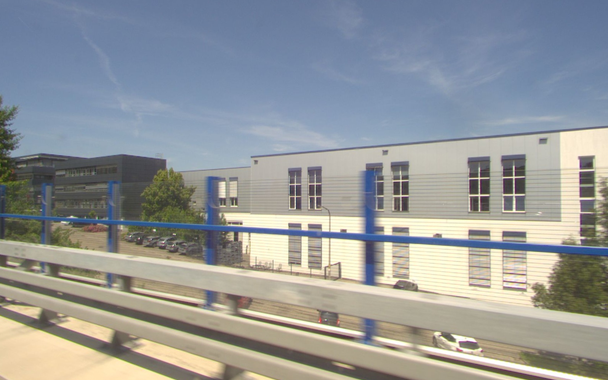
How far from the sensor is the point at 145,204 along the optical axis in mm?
64794

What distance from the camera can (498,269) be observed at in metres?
36.8

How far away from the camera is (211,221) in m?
4.40

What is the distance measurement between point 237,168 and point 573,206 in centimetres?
4991

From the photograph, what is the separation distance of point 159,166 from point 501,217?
6421cm

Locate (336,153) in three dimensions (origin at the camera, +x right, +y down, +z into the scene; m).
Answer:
(4.05, -4.36, 46.40)

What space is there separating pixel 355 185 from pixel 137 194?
47.8m

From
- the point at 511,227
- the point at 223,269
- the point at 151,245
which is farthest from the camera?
the point at 151,245

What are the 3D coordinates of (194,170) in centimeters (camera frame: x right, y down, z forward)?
(-2194, -384, 7392)

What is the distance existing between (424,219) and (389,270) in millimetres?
6797

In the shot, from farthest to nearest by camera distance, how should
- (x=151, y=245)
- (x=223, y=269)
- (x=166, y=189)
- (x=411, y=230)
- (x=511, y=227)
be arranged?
(x=166, y=189) > (x=151, y=245) > (x=223, y=269) > (x=411, y=230) > (x=511, y=227)

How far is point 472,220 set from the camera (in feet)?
125

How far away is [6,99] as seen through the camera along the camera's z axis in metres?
24.5

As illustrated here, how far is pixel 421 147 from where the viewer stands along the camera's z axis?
41.1m

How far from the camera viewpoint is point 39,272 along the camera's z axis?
20.5 feet

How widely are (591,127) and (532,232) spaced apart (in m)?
10.0

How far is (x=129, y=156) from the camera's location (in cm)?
7139

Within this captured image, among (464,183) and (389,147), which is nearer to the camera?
(464,183)

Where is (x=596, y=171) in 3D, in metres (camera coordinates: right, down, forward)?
(25.34, -1.52, 33.28)

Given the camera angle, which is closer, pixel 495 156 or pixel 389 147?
pixel 495 156

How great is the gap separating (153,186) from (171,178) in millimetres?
3697

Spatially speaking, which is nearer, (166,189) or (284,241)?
(284,241)

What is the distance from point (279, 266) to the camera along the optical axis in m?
50.4
